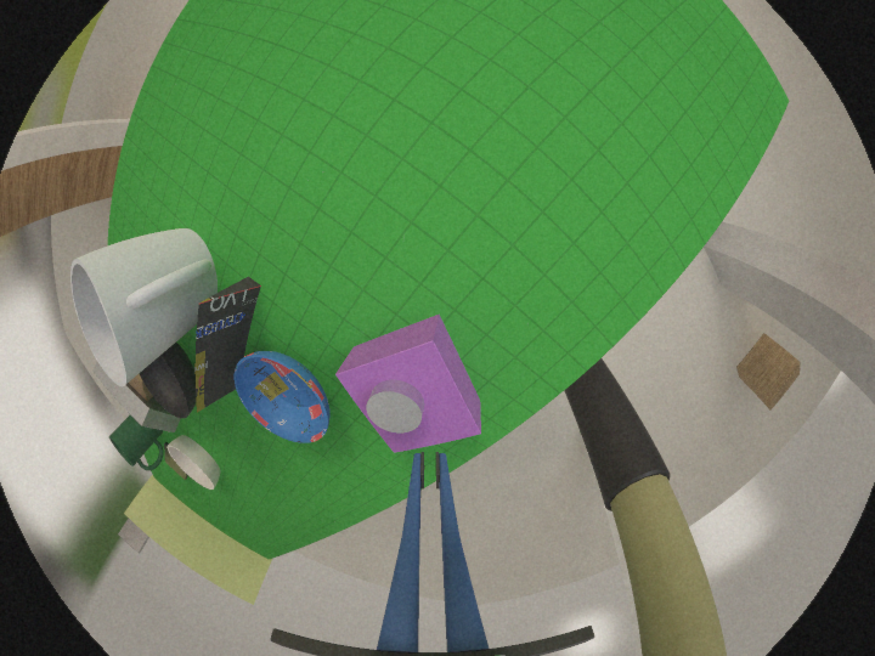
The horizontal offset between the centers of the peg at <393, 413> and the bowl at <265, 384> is 10.8 centimeters.
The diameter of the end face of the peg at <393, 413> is 3.5 centimeters.
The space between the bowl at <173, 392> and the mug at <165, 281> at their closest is 3.1 centimeters.
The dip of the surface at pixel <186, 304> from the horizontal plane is 86 degrees.
